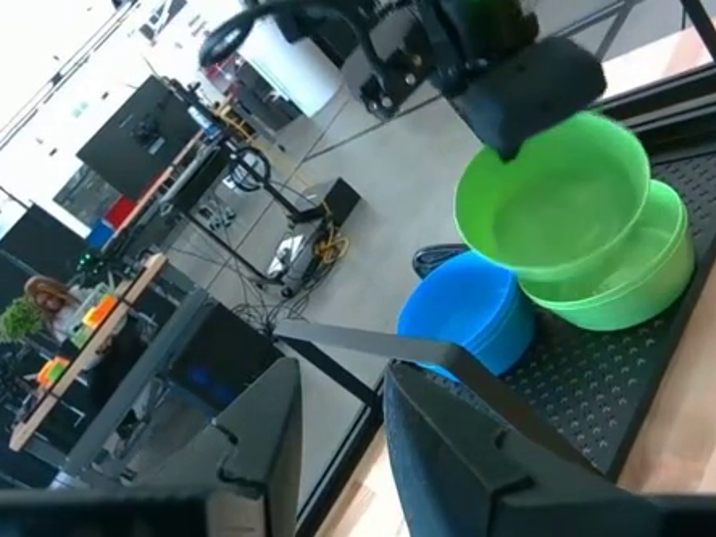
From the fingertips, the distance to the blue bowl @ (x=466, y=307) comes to 17 inches.
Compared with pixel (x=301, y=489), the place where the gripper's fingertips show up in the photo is higher.
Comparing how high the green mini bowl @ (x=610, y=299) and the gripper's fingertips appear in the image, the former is higher.
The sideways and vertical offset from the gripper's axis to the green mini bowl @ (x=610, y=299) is 8 inches to the right and 3 inches down.
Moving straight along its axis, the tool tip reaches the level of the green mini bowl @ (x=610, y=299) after 9 inches.
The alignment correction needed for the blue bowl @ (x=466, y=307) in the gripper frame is 6 inches to the right and 5 inches down.
